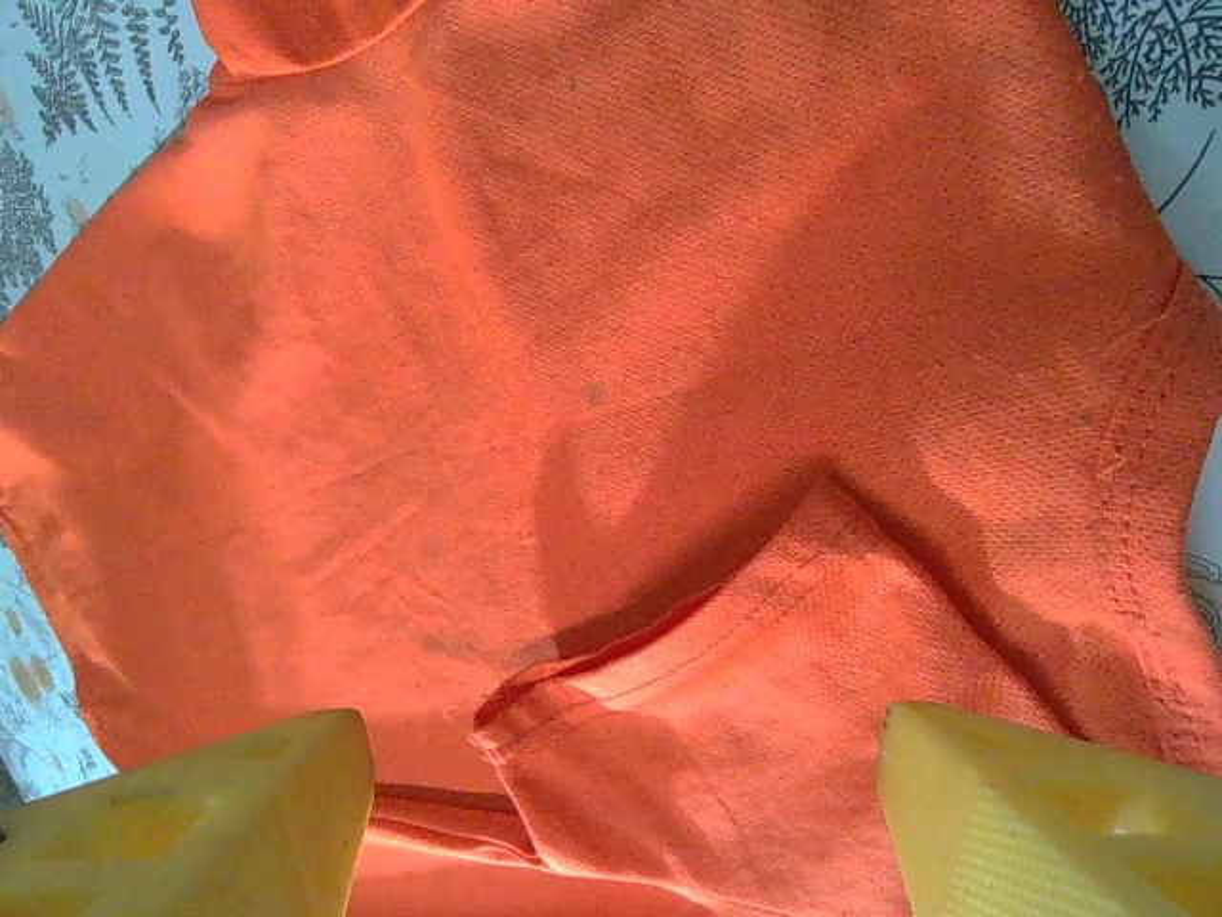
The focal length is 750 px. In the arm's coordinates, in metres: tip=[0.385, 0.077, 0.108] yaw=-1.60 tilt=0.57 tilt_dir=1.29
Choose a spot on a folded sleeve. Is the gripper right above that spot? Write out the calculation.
Folded sleeve: at (764, 709)
Going straight down, the gripper lands at: (827, 517)
Offset right in the picture ~ -0.014 m
Offset up in the picture ~ -0.060 m
Picture right, in the arm's axes = (cos(yaw), sin(yaw)) = (cos(-1.60), sin(-1.60)) = (-0.029, -1.000)
Picture up, in the arm's axes = (-sin(yaw), cos(yaw)) = (1.000, -0.029)
Move = offset right * picture right + offset up * picture up = -0.014 * (-0.029, -1.000) + (-0.060) * (1.000, -0.029) = (-0.060, 0.016) m
New position = tip + move = (0.385, 0.077) + (-0.060, 0.016) = (0.325, 0.093) m
Distance to move = sqrt((-0.060)**2 + 0.016**2) = 0.062 m
Lined up (within 0.02 m)? 0.062 >= 0.02, so no
